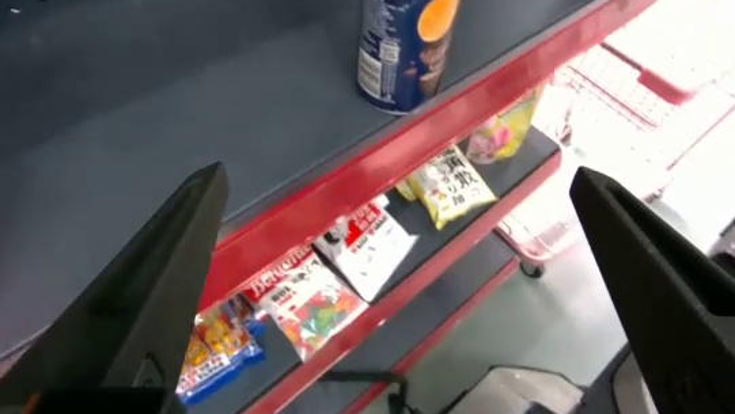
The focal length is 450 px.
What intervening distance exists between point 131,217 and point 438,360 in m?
0.99

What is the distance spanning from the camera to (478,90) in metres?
0.37

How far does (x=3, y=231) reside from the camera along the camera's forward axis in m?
0.27

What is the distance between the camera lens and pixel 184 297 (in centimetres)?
9.6

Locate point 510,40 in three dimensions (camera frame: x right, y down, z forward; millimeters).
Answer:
(126, -147, 390)

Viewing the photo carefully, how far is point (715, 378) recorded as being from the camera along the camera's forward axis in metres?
0.07

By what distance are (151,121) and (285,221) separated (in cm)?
13.1

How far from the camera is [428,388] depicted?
3.618 feet

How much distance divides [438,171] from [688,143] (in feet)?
2.15

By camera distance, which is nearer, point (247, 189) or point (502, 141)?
point (247, 189)

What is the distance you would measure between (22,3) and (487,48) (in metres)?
0.41

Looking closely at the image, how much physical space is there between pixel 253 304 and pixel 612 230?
605 mm

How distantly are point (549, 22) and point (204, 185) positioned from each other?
398 mm

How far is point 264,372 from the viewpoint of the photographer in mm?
622

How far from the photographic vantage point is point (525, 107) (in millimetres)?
791

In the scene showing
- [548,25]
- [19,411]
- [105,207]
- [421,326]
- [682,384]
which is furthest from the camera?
[421,326]

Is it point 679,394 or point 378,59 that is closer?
point 679,394

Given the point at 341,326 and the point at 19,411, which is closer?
the point at 19,411

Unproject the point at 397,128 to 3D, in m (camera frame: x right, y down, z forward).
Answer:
(0.022, -0.058, 0.331)

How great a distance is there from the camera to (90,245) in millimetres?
270

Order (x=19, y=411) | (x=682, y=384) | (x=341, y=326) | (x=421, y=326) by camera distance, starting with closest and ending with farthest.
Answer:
(x=19, y=411) < (x=682, y=384) < (x=341, y=326) < (x=421, y=326)

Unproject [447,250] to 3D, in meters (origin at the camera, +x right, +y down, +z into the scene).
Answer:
(0.138, 0.075, 0.766)

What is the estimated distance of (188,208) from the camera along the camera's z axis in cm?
10.3
